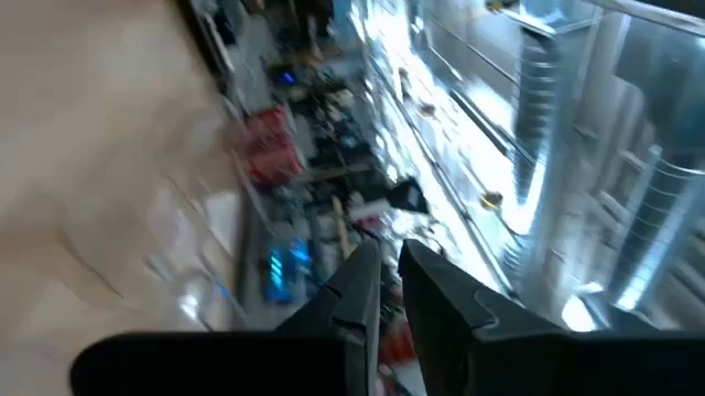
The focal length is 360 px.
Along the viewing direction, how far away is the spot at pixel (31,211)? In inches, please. 9 in
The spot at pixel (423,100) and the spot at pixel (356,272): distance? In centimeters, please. 503 cm
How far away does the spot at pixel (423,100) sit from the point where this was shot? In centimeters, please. 483 cm
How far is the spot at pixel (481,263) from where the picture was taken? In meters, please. 4.16 m
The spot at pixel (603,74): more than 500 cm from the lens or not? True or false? false
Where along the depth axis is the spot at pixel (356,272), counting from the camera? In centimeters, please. 8 cm
